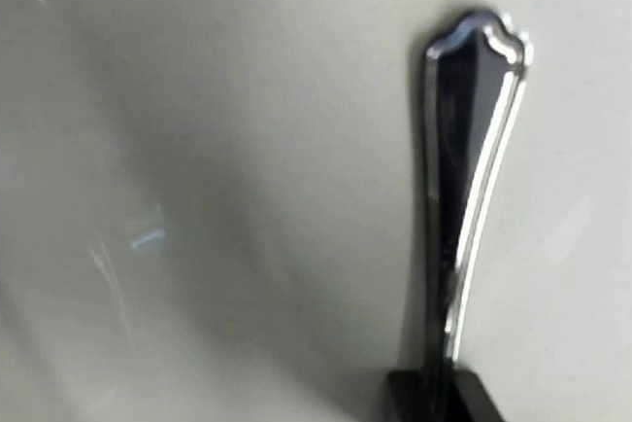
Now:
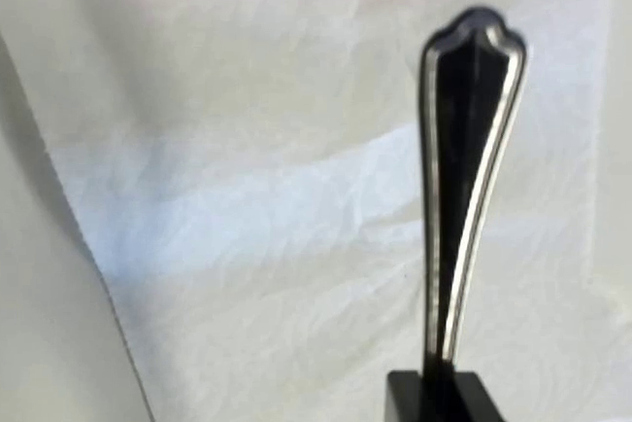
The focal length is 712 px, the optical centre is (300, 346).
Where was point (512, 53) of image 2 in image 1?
moved
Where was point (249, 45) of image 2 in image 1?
out of view
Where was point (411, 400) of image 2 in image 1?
on the gripper
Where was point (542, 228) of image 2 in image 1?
out of view
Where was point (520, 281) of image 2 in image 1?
out of view
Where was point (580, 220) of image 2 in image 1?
out of view
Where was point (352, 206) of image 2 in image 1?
out of view
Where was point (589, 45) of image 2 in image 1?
out of view
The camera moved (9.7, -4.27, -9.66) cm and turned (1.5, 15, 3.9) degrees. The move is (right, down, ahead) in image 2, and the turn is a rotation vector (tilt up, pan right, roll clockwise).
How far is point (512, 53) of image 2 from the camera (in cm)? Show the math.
Same point in image 1: it moved, so can't triangulate
Depth ~ 12.6 cm
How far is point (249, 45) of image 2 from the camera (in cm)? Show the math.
Same point in image 1: out of view, so can't triangulate
Depth ~ 20.8 cm
